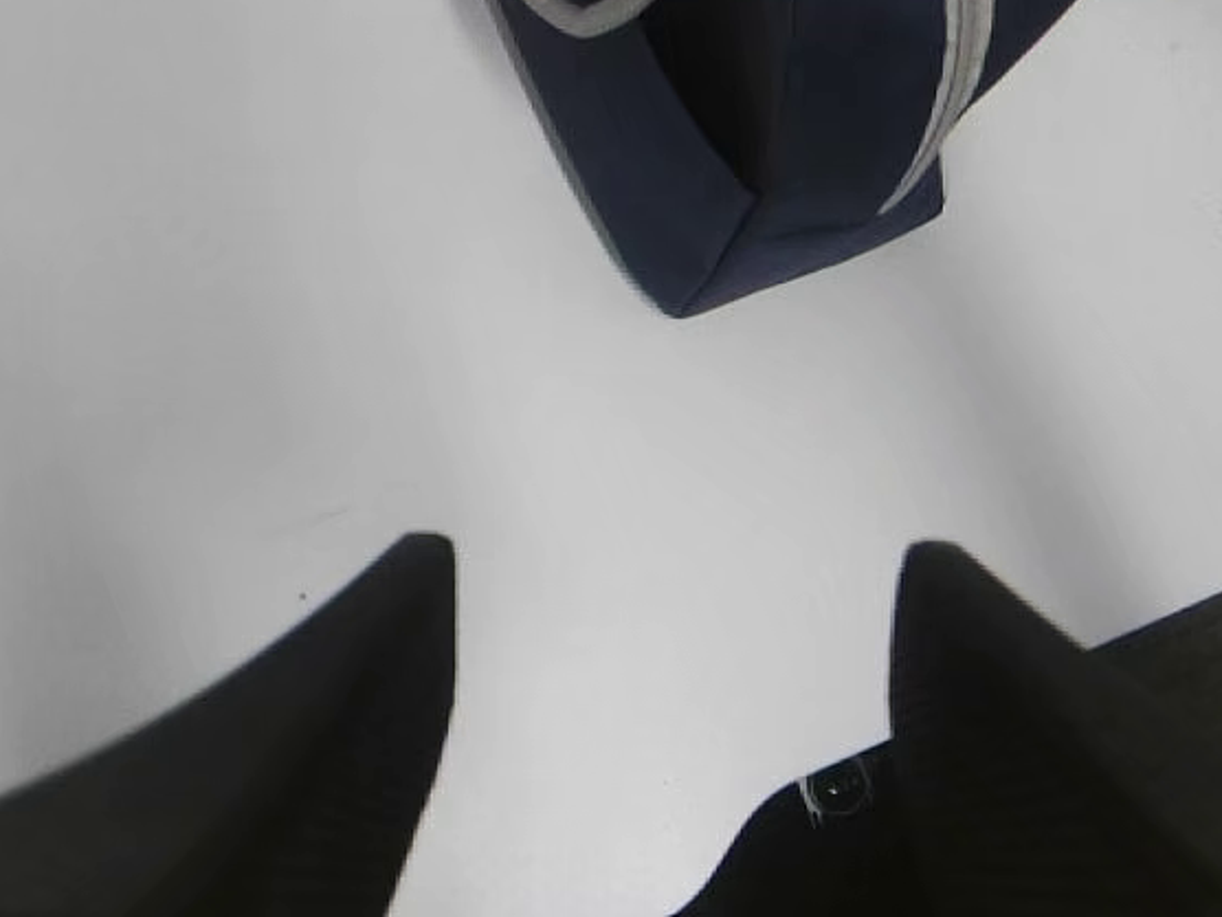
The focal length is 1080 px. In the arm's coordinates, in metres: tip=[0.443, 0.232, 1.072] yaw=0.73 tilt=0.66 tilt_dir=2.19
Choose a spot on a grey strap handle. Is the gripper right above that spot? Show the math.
Grey strap handle: at (587, 20)
Going straight down, the gripper lands at: (597, 663)
Gap right in the image ~ -0.013 m
Gap up in the image ~ 0.233 m
Image right, in the arm's axes = (cos(yaw), sin(yaw)) = (cos(0.73), sin(0.73)) = (0.745, 0.667)
Image up, in the arm's axes = (-sin(yaw), cos(yaw)) = (-0.667, 0.745)
Move = gap right * image right + gap up * image up = -0.013 * (0.745, 0.667) + 0.233 * (-0.667, 0.745) = (-0.165, 0.165) m
New position = tip + move = (0.443, 0.232) + (-0.165, 0.165) = (0.278, 0.397) m
Length of the move = sqrt((-0.165)**2 + 0.165**2) = 0.233 m
Lined up (within 0.02 m)? 0.233 >= 0.02, so no
